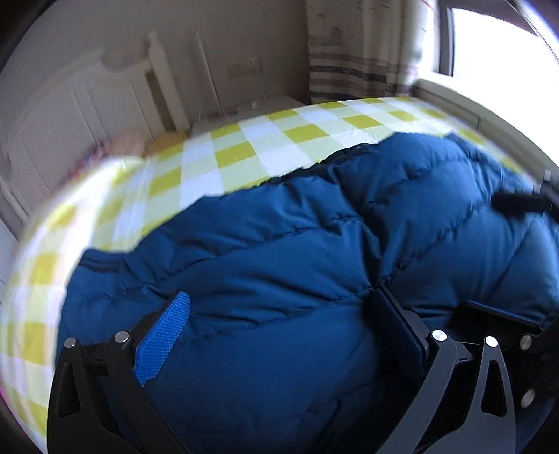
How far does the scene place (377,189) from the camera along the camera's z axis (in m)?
0.129

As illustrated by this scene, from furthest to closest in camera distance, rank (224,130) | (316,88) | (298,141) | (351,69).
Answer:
(316,88) → (351,69) → (224,130) → (298,141)

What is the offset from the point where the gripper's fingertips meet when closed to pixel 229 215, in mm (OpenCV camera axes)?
(-32, -45, 1)

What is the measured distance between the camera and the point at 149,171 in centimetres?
31.4

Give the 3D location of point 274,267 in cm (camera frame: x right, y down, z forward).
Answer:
(-0.3, 1.8, 11.0)

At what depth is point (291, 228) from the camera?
0.126 metres

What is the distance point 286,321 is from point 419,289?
0.235 ft

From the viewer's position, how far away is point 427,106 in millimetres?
393

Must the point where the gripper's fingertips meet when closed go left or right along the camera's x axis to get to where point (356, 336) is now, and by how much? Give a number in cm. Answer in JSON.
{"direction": "right", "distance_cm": 3.8}

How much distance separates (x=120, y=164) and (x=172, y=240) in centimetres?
36.3

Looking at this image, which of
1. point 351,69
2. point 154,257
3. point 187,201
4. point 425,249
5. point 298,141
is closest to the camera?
point 425,249

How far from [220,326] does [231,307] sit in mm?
12

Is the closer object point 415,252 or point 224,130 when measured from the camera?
point 415,252

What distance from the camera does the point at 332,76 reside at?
681mm

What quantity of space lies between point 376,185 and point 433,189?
0.041m

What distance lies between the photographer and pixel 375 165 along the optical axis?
0.138 meters

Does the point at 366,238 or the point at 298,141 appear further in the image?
the point at 298,141

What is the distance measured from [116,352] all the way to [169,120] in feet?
3.643

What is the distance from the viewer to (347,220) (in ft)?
0.405

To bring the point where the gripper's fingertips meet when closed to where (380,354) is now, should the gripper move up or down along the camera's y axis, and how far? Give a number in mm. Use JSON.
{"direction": "down", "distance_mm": 28}

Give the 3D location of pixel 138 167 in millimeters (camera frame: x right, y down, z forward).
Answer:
(-275, -124, 337)

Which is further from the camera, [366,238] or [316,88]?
[316,88]

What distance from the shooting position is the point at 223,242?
0.123 metres

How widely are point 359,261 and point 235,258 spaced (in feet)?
0.220

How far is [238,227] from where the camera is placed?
127 mm

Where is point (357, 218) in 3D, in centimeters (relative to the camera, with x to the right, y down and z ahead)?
(4.7, -0.8, 12.5)

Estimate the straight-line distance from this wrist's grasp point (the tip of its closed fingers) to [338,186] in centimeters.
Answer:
7.7
